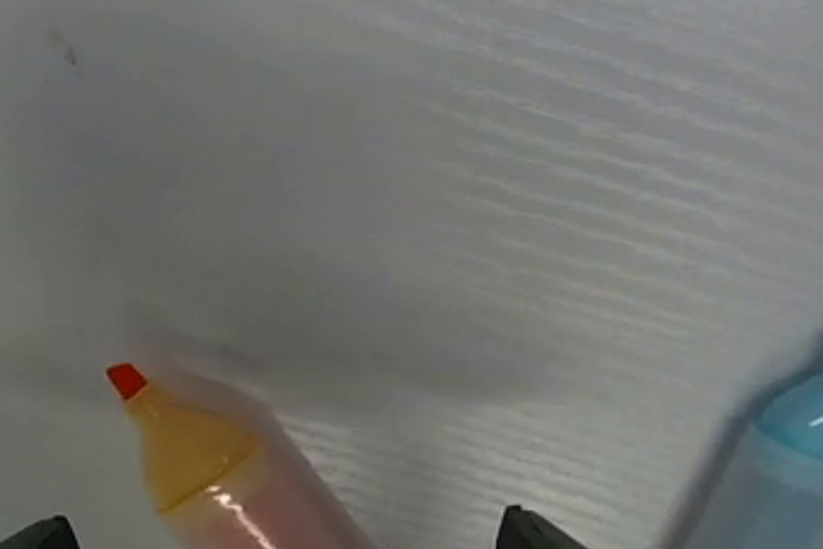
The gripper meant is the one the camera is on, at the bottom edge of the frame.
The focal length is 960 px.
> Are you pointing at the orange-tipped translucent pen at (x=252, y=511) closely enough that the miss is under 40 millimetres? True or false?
true
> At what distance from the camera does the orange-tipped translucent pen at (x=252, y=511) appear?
approx. 171 millimetres
